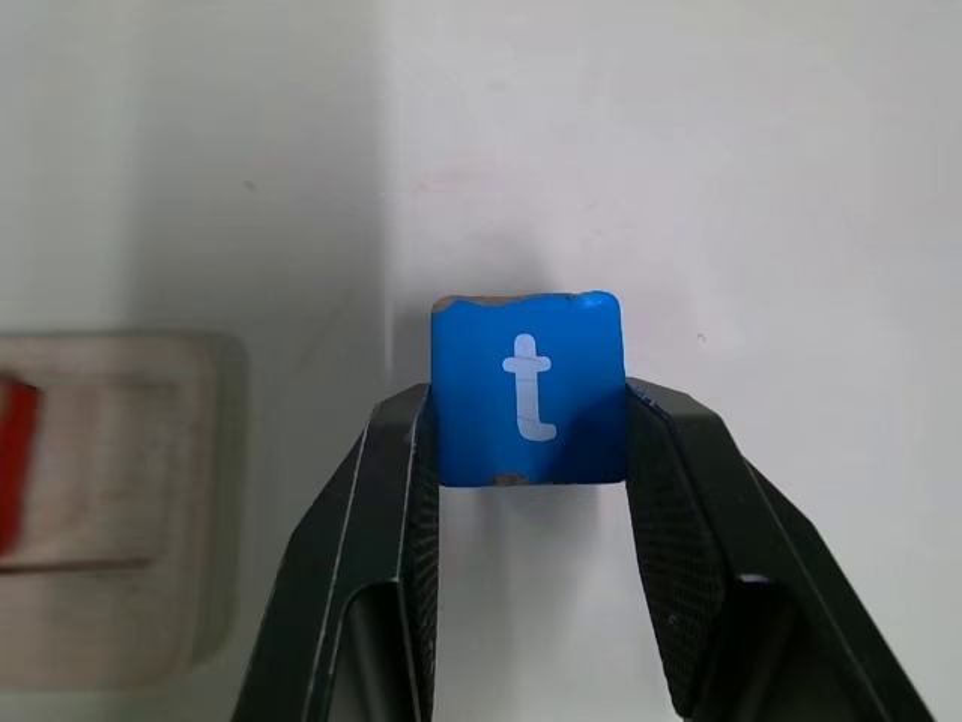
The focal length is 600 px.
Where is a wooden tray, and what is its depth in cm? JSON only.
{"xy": [105, 504], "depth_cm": 11.1}
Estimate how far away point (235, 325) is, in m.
0.125
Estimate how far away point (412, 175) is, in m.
0.138
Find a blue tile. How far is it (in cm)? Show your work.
Location: (526, 388)
Endpoints: (432, 391), (624, 386)
Span in pixels = √((624 - 432)² + (391 - 386)²) = 192 px
Physical span ≈ 3.1 cm
Depth = focal length × physical span / span in pixels = 600 × 3.1 / 192 = 9.7 cm
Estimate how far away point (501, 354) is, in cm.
9.8
